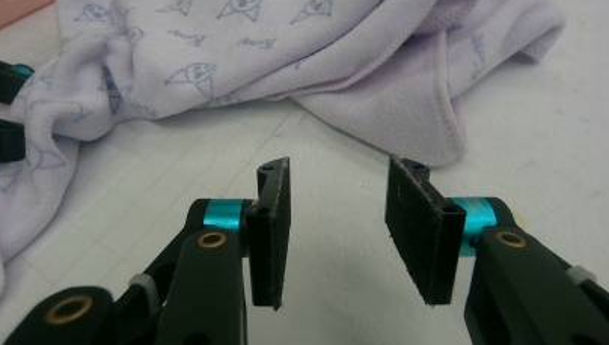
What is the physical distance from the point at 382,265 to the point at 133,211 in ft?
0.408

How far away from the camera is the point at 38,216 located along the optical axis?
0.169m

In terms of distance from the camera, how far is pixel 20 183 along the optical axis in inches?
7.02

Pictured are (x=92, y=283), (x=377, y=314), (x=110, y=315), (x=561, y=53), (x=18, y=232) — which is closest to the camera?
(x=110, y=315)

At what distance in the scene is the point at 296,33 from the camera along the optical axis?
179mm

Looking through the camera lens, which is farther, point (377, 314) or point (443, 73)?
point (443, 73)

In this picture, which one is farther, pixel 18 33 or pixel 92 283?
pixel 18 33

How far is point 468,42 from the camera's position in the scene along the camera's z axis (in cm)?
16.9

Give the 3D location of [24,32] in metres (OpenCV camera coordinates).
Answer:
(-0.277, -0.139, 0.324)

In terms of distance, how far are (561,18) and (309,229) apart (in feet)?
0.596

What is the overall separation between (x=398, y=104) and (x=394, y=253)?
71 millimetres

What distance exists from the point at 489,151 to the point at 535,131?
1.12 inches

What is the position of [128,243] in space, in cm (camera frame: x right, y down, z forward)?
(-8.3, 3.4, 15.5)

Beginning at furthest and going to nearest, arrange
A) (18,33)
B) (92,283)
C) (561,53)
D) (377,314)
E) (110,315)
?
(18,33) → (561,53) → (92,283) → (377,314) → (110,315)

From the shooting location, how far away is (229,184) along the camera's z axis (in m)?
0.169

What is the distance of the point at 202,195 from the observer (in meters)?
0.167

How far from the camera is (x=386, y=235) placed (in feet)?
0.460

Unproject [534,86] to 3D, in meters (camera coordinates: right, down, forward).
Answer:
(0.130, -0.049, 0.184)

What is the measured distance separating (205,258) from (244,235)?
15 mm

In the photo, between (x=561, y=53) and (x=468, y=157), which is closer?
(x=468, y=157)

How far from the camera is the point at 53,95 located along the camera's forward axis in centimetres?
17.7

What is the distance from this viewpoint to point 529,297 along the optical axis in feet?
0.174

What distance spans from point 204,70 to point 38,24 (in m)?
0.275
